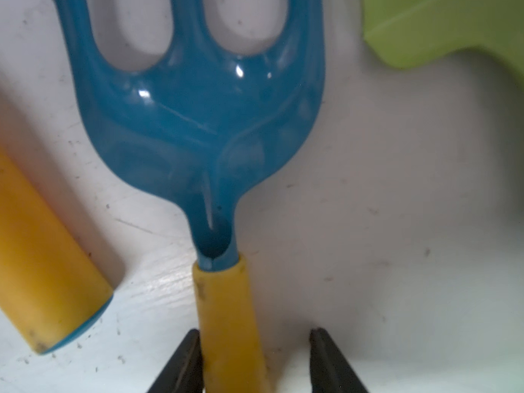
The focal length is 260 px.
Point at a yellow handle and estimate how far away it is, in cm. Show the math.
Pixel: (236, 377)
Endpoints: (201, 347), (259, 340)
Apparent span = √((259 − 201)² + (347 − 340)²) = 58 px
True span ≈ 1.9 cm
Depth = focal length × true span ÷ apparent span = 260 × 1.9 ÷ 58 = 8.5 cm
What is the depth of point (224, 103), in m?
0.07
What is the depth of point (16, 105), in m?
0.08
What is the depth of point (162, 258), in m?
0.09
